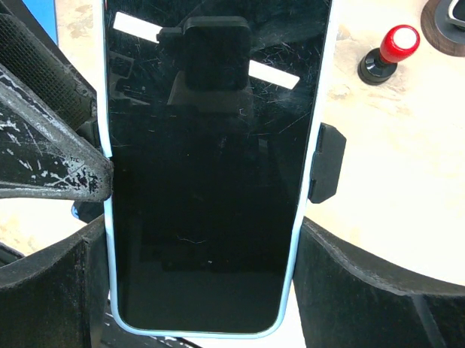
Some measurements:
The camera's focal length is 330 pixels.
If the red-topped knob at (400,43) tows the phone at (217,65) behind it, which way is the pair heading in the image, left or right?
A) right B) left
A
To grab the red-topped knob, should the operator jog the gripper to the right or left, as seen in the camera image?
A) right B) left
A
